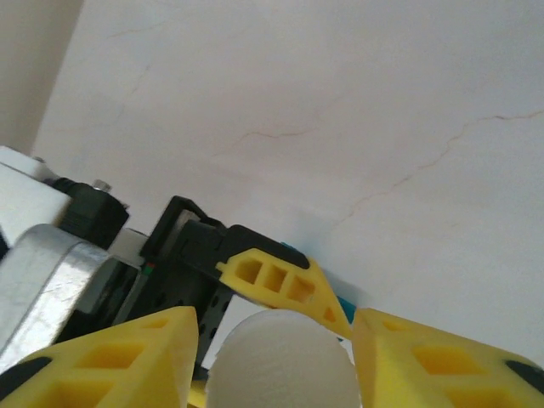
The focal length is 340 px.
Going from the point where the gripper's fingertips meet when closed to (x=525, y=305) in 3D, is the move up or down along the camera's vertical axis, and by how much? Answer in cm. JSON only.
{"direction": "down", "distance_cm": 5.1}

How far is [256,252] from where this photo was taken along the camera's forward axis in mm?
167

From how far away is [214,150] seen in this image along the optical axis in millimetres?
420

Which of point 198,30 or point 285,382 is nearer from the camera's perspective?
point 285,382

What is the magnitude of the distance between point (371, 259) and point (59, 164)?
1.629ft

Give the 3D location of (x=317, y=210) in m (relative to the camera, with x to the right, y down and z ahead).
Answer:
(0.051, 0.007, 0.357)

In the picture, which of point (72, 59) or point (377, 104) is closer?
point (377, 104)

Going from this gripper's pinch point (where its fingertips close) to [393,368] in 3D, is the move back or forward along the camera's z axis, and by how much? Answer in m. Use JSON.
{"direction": "back", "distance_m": 0.030}

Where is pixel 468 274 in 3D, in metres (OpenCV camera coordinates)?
(0.177, 0.062, 0.295)

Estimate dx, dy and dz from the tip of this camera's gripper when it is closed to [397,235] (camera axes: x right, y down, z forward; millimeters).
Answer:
(122, -4, 229)

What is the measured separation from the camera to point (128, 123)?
1.595ft

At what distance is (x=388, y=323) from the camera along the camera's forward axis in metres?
0.081

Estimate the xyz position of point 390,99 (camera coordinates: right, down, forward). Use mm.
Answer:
(125, -109, 346)

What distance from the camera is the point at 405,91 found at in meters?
0.342

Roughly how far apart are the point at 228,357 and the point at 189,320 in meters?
0.020

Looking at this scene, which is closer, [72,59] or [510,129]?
[510,129]

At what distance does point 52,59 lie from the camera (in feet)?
2.039

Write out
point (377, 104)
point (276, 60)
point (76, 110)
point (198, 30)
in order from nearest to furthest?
point (377, 104) → point (276, 60) → point (198, 30) → point (76, 110)

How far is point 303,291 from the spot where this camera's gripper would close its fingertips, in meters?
0.071

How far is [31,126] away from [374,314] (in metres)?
0.696

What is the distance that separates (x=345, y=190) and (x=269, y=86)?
16.2cm

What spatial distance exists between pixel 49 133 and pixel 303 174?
454 millimetres

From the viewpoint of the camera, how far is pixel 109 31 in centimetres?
53.8

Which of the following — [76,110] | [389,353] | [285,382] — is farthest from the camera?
[76,110]

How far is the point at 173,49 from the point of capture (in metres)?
0.476

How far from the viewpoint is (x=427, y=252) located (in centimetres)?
31.0

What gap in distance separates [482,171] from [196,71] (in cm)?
36.2
